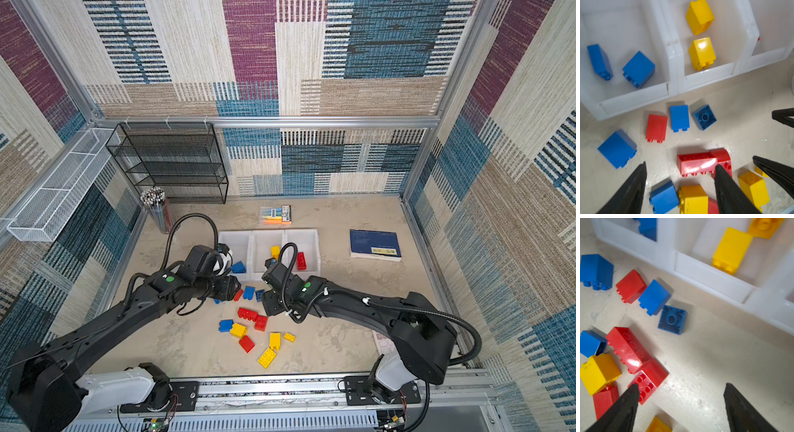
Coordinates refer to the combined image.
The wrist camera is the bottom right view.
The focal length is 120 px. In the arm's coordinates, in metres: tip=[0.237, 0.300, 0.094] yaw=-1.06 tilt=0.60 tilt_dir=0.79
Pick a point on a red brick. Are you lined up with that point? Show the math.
Red brick: pixel (647, 384)
Spot straight below the gripper: (690, 366)
Error right in the picture ≈ -0.057 m
Error up in the picture ≈ -0.021 m
Picture right, in the arm's axes = (cos(yaw), sin(yaw)) = (cos(-1.06), sin(-1.06)) = (0.489, -0.872)
Picture up, in the arm's axes = (-sin(yaw), cos(yaw)) = (0.872, 0.489)
Move = error right × picture right + error up × picture up = -0.057 × (0.489, -0.872) + (-0.021) × (0.872, 0.489) = (-0.046, 0.039) m
New position = tip + move = (0.237, 0.300) + (-0.046, 0.039) = (0.191, 0.339) m
Length of the move = √((-0.046)² + 0.039²) = 0.060 m
Lined up (within 0.02 m)? 0.060 ≥ 0.02, so no
